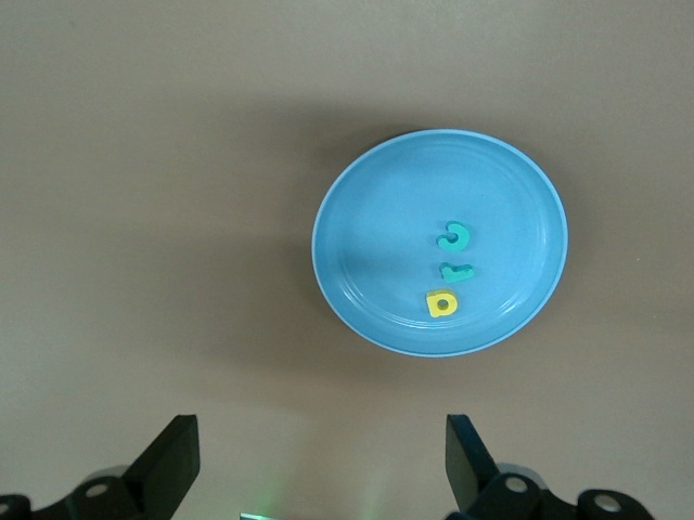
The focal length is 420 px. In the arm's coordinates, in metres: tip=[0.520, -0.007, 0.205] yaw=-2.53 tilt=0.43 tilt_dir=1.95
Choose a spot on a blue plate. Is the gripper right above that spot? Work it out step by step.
Blue plate: pixel (386, 210)
Where the gripper would land: (362, 219)
Offset right in the image ≈ 0.020 m
Offset up in the image ≈ 0.007 m
Image right, in the arm's axes = (cos(yaw), sin(yaw)) = (cos(-2.53), sin(-2.53)) = (-0.819, -0.574)
Image up, in the arm's axes = (-sin(yaw), cos(yaw)) = (0.574, -0.819)
Move = offset right · image right + offset up · image up = 0.020 · (-0.819, -0.574) + 0.007 · (0.574, -0.819) = (-0.012, -0.017) m
Goal = tip + move = (0.520, -0.007) + (-0.012, -0.017) = (0.508, -0.024) m
Length of the move = √((-0.012)² + (-0.017)²) = 0.021 m
Lined up (within 0.02 m)? 0.021 ≥ 0.02, so no
